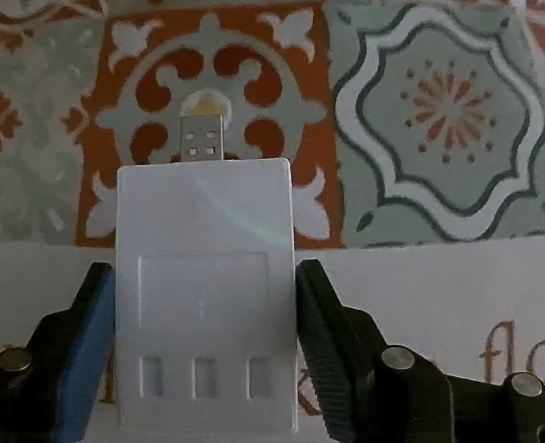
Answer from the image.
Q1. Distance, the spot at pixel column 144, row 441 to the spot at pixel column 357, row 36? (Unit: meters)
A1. Approximately 0.168 m.

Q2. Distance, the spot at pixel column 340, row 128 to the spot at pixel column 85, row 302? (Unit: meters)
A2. Approximately 0.105 m.

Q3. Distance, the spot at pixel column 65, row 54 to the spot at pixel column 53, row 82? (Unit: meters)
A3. Approximately 0.014 m.

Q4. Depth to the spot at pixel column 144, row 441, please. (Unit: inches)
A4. Approximately 5.4 in.

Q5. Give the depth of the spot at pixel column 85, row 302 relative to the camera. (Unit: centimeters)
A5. Approximately 9.4 cm.

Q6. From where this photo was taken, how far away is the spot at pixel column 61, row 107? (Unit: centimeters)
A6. Approximately 16.2 cm.

